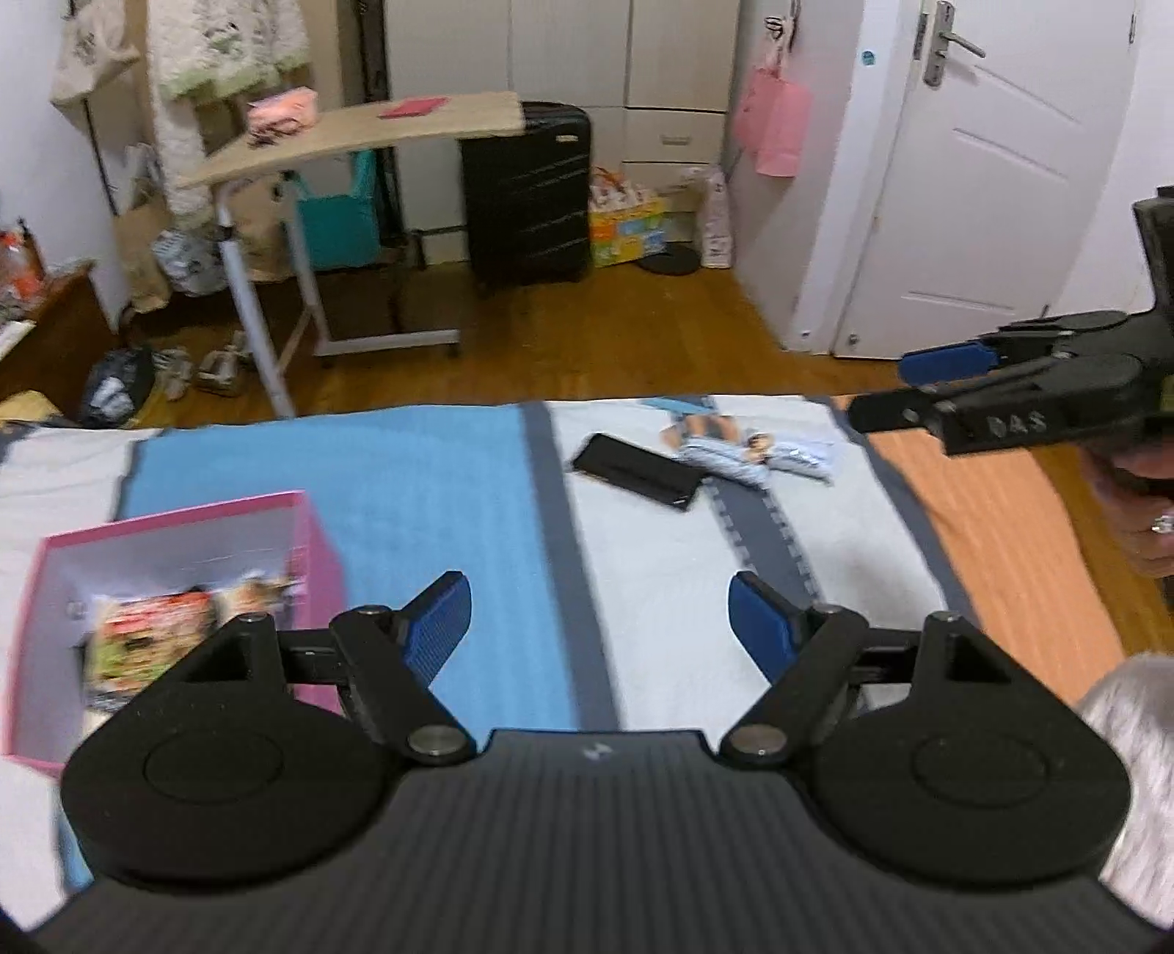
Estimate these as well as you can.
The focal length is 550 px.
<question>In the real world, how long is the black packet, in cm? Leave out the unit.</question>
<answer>11.7</answer>
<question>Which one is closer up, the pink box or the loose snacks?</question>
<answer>pink box</answer>
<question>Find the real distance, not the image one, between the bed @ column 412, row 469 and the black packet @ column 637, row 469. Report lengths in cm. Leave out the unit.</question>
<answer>21.6</answer>
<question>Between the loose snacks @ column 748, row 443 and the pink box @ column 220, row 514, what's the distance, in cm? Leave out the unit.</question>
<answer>47.9</answer>
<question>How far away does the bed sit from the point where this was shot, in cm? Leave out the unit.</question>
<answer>50.9</answer>
